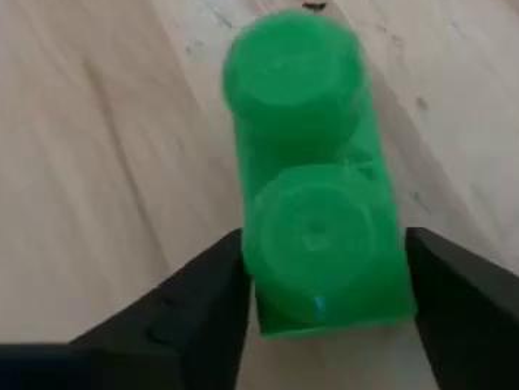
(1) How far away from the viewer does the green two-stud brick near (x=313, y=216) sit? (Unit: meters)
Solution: 0.081 m
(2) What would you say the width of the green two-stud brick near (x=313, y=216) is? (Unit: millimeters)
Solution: 29 mm
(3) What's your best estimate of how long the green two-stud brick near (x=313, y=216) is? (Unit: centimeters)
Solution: 5.9 cm
